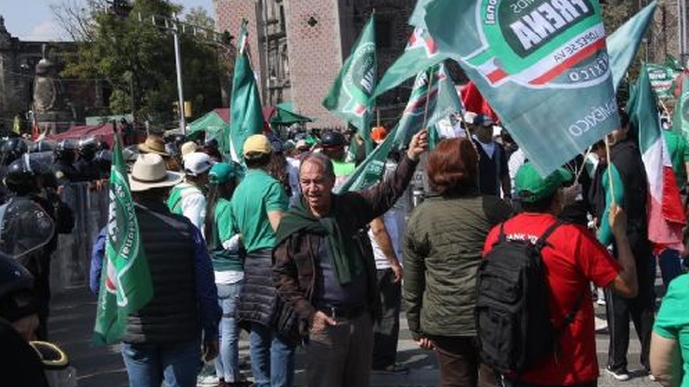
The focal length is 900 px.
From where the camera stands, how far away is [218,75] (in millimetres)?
58504

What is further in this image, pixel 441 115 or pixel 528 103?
pixel 441 115

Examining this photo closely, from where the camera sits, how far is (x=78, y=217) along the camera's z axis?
11600 mm

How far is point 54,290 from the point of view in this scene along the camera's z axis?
11401mm

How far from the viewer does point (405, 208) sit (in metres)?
11.7

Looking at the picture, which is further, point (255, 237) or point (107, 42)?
point (107, 42)

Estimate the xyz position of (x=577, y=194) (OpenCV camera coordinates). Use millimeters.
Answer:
(1165, 7, 4549)

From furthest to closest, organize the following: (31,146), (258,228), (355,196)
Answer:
1. (31,146)
2. (258,228)
3. (355,196)

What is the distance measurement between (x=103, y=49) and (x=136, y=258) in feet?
171

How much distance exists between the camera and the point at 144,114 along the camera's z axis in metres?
52.6

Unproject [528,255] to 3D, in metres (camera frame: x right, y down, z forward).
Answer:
(0.79, 0.27, 3.91)

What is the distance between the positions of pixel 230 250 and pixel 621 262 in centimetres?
335

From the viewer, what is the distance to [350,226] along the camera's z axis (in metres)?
4.95

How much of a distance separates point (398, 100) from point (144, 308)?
51.7m

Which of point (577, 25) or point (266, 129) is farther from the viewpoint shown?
point (266, 129)

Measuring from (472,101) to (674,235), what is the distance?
11.7 feet

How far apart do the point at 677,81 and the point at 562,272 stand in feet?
41.6

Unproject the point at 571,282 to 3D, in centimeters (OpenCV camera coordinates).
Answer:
(99, 39, 396)

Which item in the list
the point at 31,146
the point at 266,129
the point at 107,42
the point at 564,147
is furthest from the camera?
the point at 107,42

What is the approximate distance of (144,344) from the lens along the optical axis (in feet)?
15.9

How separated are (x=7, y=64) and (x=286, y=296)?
6727 centimetres

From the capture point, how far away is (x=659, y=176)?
218 inches

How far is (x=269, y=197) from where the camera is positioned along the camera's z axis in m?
6.17
